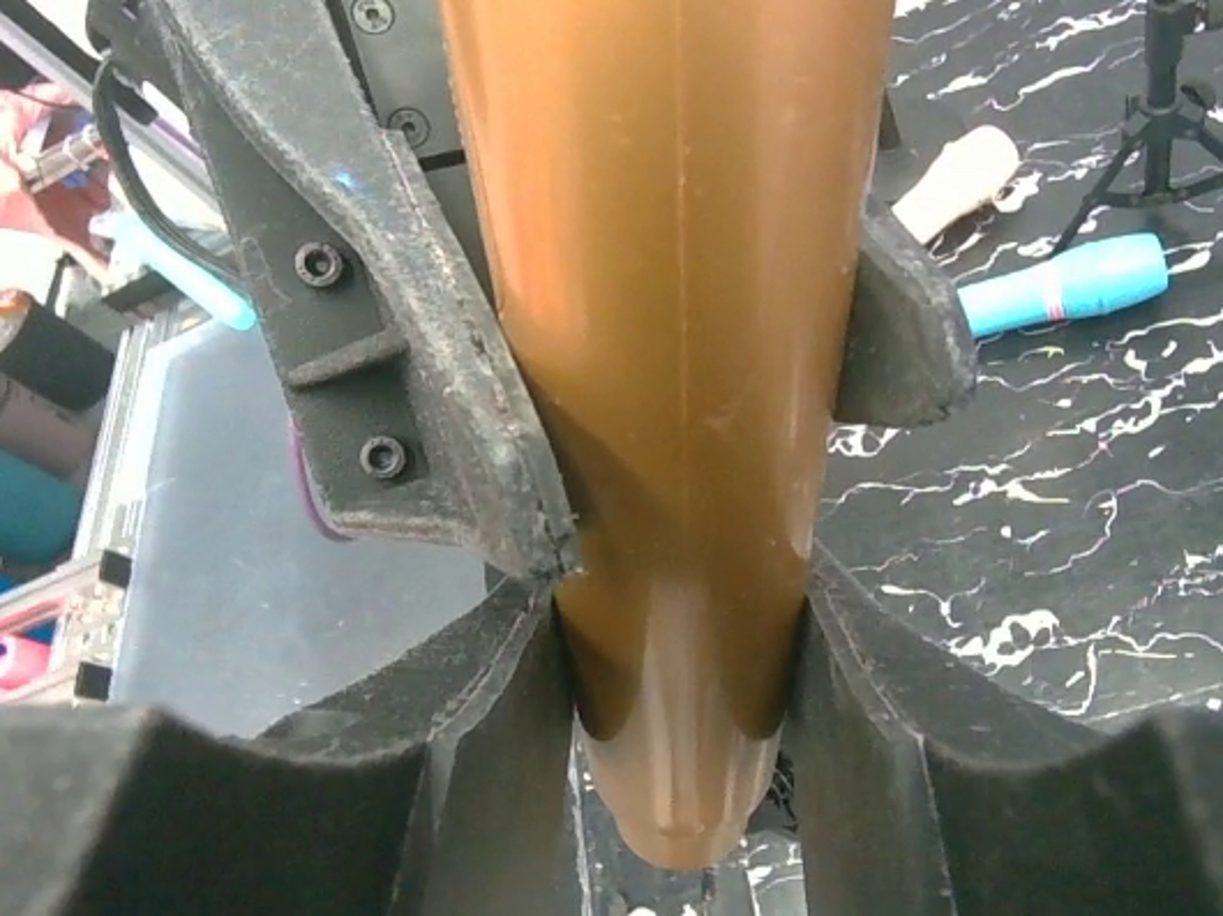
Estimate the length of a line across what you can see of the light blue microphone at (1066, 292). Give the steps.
Physical size ≈ 4.1 cm
Edge pixels: (1057, 255), (1073, 320)
Size in the image = sqrt((1073 - 1057)^2 + (320 - 255)^2) = 67 px
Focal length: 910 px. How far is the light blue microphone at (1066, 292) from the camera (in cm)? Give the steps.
Depth = focal length * physical size / size in the image = 910 * 4.1 / 67 = 55.7 cm
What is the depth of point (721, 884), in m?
0.503
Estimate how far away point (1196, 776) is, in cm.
3.4
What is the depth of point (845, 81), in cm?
6.9
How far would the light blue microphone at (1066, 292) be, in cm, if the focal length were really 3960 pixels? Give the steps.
Depth = focal length * physical size / size in the image = 3960 * 4.1 / 67 = 242.3 cm
